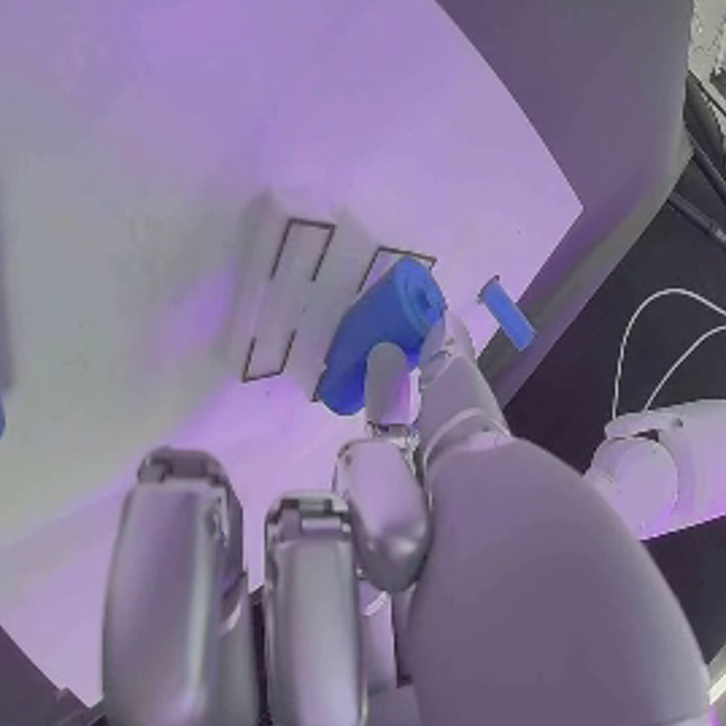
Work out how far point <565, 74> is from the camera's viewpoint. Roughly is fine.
about 6in
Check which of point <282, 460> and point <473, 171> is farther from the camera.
point <282, 460>
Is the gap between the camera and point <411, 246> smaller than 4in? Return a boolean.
false
